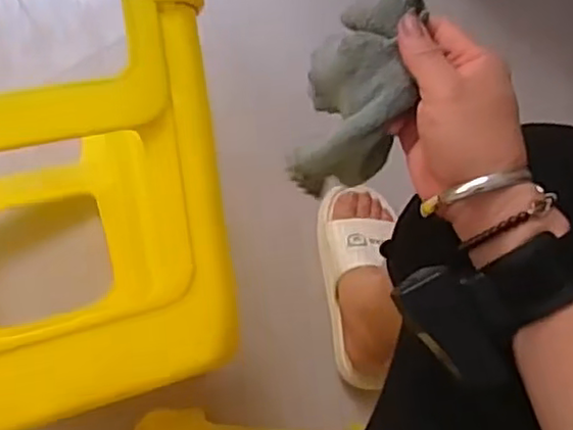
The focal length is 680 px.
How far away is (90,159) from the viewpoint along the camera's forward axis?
79.2 centimetres

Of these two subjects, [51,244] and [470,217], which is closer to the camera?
[470,217]

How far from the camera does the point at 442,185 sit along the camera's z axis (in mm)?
364

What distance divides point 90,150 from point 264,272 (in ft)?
0.823

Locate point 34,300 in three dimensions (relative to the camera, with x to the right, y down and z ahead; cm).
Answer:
(-27.8, 9.4, 74.5)

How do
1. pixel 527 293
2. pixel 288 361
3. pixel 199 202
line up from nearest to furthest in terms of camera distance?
pixel 527 293 → pixel 199 202 → pixel 288 361

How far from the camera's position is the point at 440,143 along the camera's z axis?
35.6 centimetres

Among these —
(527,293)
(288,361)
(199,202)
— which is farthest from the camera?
(288,361)

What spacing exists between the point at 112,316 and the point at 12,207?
12.06 inches

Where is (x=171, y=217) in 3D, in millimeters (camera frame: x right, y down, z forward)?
(-90, 2, 529)

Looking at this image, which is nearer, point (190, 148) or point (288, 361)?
point (190, 148)

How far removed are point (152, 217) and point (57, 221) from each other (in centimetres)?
28.5

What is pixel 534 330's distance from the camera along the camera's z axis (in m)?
0.353

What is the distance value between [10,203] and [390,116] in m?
0.526

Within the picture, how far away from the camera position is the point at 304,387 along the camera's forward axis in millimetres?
739

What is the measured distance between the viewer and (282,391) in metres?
0.744

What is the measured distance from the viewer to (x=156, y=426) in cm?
76.1

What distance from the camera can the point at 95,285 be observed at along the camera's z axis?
2.513 feet

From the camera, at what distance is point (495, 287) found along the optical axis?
355 mm

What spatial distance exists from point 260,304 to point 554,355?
44.4 cm

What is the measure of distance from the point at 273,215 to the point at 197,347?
0.251 m

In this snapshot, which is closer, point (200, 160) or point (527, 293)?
point (527, 293)

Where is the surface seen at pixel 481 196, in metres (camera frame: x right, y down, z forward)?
(0.099, -0.009, 0.351)
